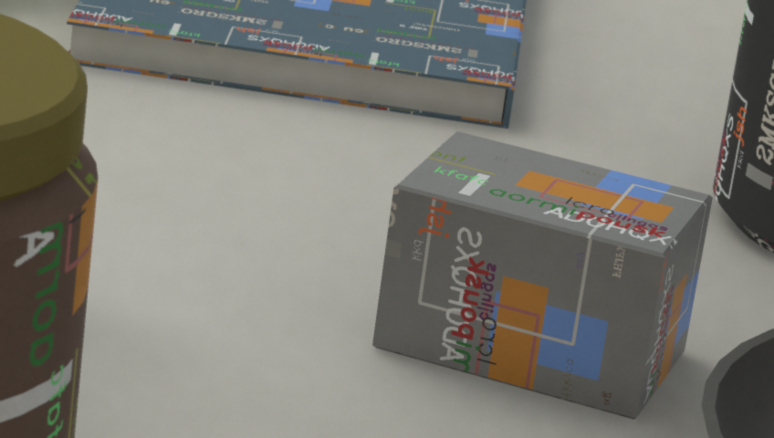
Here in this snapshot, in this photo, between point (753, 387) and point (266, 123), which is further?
point (266, 123)

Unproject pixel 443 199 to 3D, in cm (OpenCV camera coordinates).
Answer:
(1.4, -0.5, 68.5)

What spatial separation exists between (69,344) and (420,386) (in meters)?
0.168

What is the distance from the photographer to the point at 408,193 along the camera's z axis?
0.687 m

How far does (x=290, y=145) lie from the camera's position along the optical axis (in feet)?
2.704

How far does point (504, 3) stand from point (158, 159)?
170mm

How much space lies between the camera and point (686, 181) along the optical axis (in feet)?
2.747

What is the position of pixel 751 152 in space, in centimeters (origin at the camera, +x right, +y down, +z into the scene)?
(10.1, -1.8, 78.8)

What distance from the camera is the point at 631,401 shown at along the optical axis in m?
0.685

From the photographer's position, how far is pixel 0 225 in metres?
0.507

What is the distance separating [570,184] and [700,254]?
3.9 centimetres

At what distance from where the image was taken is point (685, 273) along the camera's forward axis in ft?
2.296

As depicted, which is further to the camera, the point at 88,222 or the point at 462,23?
the point at 462,23

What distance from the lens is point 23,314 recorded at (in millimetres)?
517

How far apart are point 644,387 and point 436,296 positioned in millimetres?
55

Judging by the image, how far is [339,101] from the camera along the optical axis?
0.860 metres

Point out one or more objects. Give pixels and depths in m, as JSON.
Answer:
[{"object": "box", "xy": [541, 272], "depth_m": 0.682}]

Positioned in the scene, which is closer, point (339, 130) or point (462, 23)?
point (339, 130)
